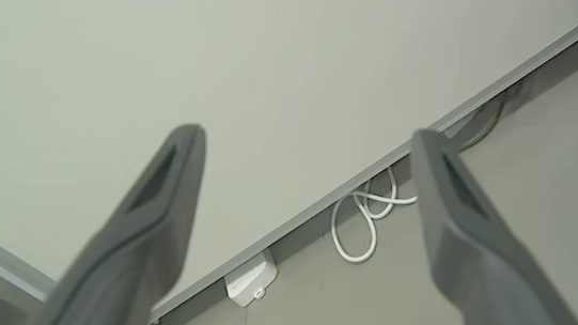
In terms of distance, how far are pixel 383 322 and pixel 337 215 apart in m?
0.251

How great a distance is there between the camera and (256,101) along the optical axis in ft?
2.424

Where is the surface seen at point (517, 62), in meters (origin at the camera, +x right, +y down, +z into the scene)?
(0.323, -0.141, 0.715)

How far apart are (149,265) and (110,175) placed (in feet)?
2.536

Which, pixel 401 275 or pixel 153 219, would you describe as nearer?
pixel 153 219

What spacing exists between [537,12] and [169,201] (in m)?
0.714

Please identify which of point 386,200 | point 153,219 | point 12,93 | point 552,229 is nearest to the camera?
point 153,219

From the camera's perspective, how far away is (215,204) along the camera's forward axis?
33.47 inches

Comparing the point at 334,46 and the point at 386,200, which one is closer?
the point at 334,46

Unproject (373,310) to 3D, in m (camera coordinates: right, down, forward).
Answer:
(0.118, 0.206, 0.746)

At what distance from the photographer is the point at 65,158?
2.598 ft

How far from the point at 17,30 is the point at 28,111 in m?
0.123

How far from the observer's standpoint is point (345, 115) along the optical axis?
758 mm

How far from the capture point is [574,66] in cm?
76.0

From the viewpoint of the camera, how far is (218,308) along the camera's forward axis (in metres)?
1.014

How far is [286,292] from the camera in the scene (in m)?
0.902

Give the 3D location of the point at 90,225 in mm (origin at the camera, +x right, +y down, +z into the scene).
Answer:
(-320, 99, 869)

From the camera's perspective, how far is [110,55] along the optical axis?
69.3cm

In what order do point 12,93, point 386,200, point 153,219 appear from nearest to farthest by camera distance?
point 153,219
point 12,93
point 386,200

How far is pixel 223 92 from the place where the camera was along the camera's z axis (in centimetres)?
73.0

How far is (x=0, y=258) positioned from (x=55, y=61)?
405 millimetres

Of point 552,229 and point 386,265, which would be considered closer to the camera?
point 552,229

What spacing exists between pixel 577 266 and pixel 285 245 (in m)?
0.528
